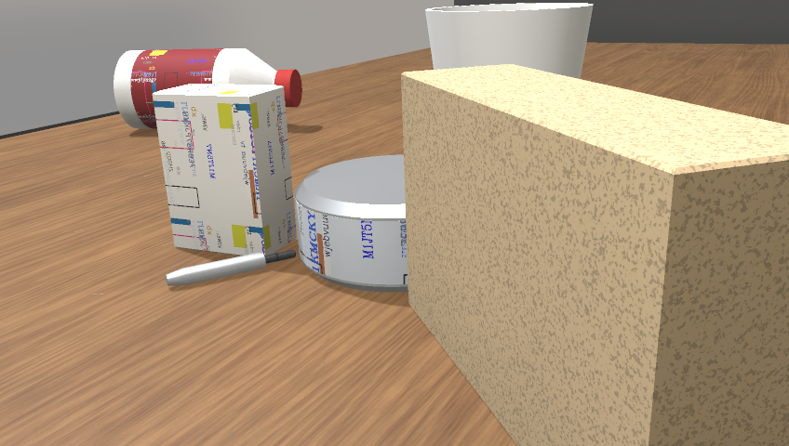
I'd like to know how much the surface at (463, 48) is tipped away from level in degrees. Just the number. 83
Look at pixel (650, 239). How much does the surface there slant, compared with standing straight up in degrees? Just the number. 0
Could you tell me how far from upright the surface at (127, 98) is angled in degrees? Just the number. 4
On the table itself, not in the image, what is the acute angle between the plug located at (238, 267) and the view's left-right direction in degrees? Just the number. 27
